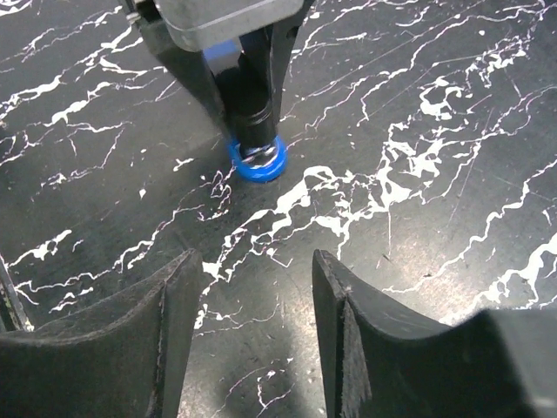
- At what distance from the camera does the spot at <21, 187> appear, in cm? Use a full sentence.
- In camera coordinates, the spot at <21, 187> has a depth of 26.1cm.
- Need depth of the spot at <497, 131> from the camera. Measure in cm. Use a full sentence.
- The depth of the spot at <497, 131> is 28.7cm.
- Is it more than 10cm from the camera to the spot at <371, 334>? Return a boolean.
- false
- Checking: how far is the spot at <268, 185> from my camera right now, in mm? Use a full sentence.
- Relative to the camera, the spot at <268, 185> sits at a depth of 265mm.
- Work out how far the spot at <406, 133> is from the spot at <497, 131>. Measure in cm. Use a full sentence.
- The actual distance between the spot at <406, 133> and the spot at <497, 131> is close to 7.1cm.
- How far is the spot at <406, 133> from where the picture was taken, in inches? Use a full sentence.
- In this image, the depth of the spot at <406, 133> is roughly 11.2in.
